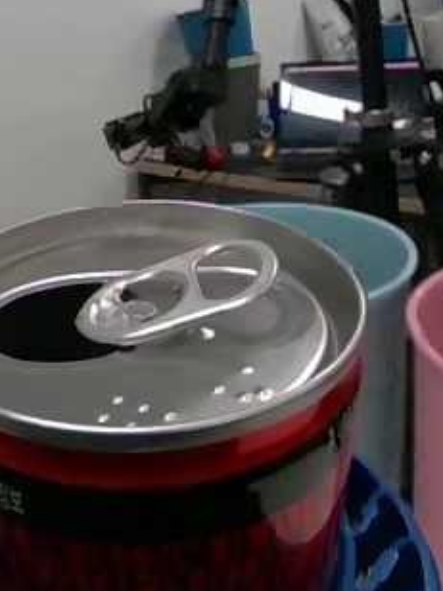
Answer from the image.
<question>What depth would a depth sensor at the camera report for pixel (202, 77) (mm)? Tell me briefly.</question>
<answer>In camera coordinates, pixel (202, 77) has a depth of 845 mm.</answer>
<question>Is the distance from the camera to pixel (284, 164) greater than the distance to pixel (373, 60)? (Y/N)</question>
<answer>Y.</answer>
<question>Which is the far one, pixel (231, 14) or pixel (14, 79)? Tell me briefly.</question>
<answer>Of pixel (231, 14) and pixel (14, 79), the one sitting further away is pixel (14, 79).</answer>
